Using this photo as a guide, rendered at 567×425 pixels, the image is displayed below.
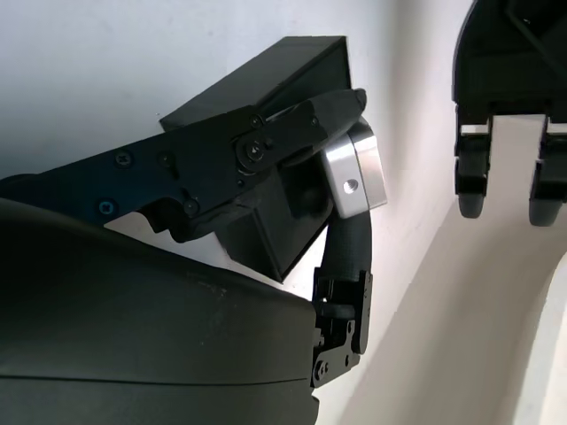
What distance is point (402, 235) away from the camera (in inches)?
19.14

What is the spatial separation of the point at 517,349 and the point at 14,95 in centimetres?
95.6

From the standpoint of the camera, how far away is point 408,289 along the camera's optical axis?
0.637m

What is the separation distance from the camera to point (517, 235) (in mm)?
923

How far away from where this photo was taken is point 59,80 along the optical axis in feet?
0.335

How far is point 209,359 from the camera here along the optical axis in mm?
70

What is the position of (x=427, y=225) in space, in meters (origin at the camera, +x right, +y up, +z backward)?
(0.235, -0.021, -0.599)

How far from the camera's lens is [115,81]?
4.53 inches

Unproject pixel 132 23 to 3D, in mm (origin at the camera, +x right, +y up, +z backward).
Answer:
(-52, 63, -113)

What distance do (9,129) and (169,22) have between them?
63mm

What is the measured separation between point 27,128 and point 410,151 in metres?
0.373

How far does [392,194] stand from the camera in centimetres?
39.3

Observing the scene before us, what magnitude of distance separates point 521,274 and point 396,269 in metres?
0.550

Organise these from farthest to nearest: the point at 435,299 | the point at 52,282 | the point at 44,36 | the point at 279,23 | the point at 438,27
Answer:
the point at 435,299 → the point at 438,27 → the point at 279,23 → the point at 44,36 → the point at 52,282

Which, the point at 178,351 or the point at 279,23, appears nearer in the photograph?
the point at 178,351

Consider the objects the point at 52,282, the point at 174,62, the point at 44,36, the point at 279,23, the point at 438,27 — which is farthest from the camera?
the point at 438,27

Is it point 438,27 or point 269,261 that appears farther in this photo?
point 438,27

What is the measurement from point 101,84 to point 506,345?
0.932m

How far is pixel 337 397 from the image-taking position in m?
0.512

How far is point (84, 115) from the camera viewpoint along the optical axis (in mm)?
111

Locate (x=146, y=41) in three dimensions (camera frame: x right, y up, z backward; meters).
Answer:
(-0.050, 0.059, -0.119)

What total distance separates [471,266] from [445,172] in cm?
42.3

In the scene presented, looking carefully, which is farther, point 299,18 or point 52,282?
point 299,18
